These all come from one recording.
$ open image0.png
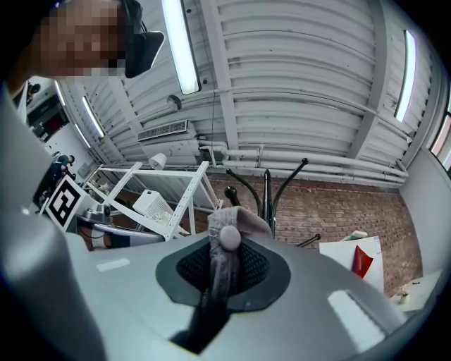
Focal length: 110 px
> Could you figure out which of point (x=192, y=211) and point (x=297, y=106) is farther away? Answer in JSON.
{"result": "point (x=297, y=106)"}
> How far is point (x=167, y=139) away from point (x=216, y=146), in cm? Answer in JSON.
{"result_cm": 85.9}
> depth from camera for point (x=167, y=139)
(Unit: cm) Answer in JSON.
{"result_cm": 154.0}
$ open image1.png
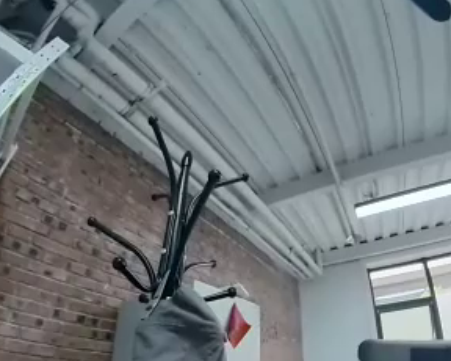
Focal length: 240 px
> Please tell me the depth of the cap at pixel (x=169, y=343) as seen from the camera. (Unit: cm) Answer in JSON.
{"result_cm": 27.1}
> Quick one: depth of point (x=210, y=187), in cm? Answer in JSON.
{"result_cm": 37.8}
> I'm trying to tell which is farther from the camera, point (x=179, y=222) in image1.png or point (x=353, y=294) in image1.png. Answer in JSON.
{"result": "point (x=353, y=294) in image1.png"}
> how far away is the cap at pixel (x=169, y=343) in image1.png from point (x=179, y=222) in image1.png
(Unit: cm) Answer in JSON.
{"result_cm": 26.7}
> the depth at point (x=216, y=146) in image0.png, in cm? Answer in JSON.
{"result_cm": 142.0}
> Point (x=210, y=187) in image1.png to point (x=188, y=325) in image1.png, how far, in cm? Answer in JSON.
{"result_cm": 21.3}
